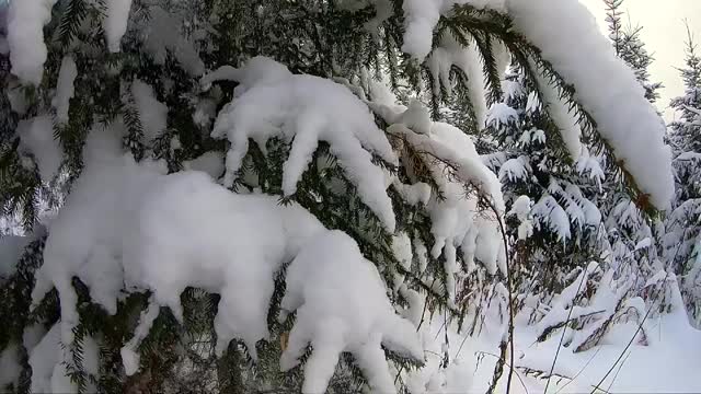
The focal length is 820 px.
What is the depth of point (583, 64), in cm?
174.6
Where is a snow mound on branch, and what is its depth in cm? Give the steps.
Pixel: (451, 183)
Edges: (412, 102), (491, 273)
Size in the image = √((491 − 412)² + (273 − 102)²) = 188 px
True size ≈ 45.9 cm
Depth = focal length × true size / size in the image = 820 × 45.9 / 188 = 200.2 cm
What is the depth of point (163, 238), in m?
1.67
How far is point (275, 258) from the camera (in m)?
1.72
